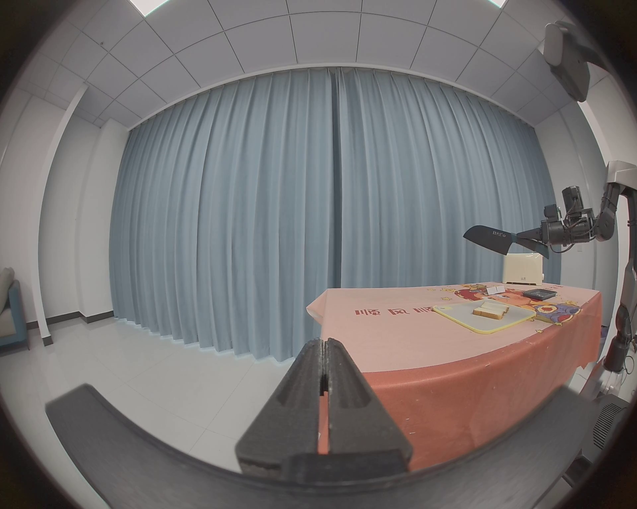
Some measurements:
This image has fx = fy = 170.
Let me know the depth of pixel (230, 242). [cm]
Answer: 127.6 cm
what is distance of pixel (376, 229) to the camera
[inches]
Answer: 48.7 in
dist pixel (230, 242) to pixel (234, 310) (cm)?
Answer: 55.2 cm
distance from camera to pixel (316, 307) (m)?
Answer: 0.733 m
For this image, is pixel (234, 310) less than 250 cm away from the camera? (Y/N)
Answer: Y
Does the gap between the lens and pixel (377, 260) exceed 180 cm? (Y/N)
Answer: N
